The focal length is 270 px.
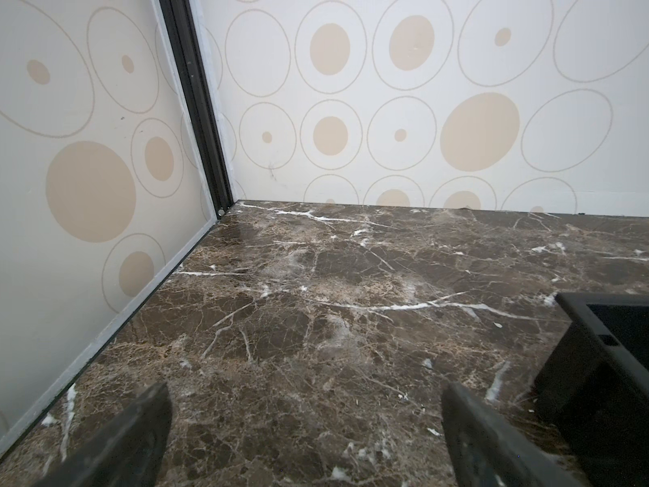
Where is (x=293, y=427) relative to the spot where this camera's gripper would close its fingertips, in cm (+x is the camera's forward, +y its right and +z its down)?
(9.9, -1.6, 7.1)

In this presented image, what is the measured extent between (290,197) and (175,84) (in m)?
0.249

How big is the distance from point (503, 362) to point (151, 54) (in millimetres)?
524

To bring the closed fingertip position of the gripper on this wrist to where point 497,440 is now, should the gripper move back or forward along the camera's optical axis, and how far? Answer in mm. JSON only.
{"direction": "back", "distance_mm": 22}

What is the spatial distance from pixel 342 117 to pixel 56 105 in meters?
0.352

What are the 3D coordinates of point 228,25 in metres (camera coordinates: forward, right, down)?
(0.396, -0.143, -0.302)

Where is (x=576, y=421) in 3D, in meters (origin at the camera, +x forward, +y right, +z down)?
(0.175, 0.151, 0.101)

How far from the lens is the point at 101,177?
30.0 centimetres

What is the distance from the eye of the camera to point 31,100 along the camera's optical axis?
0.230 m

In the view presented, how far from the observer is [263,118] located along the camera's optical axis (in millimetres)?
456

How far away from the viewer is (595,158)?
1.379 ft

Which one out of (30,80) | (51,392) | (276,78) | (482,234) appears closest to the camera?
(30,80)

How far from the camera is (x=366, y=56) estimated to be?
0.394m

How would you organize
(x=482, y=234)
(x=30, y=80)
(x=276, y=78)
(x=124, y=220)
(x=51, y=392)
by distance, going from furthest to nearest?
1. (x=276, y=78)
2. (x=482, y=234)
3. (x=124, y=220)
4. (x=51, y=392)
5. (x=30, y=80)

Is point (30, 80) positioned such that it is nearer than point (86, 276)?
Yes

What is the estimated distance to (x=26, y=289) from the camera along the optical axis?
234 mm

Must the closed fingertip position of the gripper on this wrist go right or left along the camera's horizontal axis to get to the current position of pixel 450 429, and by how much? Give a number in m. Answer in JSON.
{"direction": "right", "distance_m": 0.048}

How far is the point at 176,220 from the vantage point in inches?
16.88

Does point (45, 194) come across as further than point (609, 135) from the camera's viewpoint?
No

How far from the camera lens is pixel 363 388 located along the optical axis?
21.5 centimetres

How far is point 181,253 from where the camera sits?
0.437 meters

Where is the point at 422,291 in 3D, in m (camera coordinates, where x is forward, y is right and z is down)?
(0.298, 0.103, 0.048)

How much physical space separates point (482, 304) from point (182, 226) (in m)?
0.435

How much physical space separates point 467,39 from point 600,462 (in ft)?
1.380

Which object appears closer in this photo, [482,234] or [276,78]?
[482,234]

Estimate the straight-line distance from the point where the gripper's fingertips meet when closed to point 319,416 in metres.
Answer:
0.124

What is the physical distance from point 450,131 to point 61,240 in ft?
1.685
